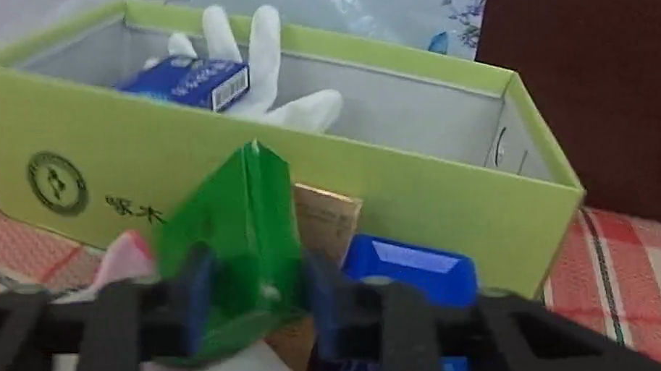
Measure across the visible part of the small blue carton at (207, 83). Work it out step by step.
True span ≈ 7.0 cm
Edge pixels: (130, 76), (249, 88)
Span in pixels = sqrt((249 - 130)^2 + (88 - 76)^2) = 120 px
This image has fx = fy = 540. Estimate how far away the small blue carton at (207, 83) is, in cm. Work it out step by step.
Distance from the camera = focal length * true span / span in pixels = 540 * 7.0 / 120 = 31.5 cm
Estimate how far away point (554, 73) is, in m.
0.348
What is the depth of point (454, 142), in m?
0.348
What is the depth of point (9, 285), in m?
0.224
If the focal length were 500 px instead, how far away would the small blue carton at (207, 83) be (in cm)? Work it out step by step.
Distance from the camera = focal length * true span / span in pixels = 500 * 7.0 / 120 = 29.2 cm
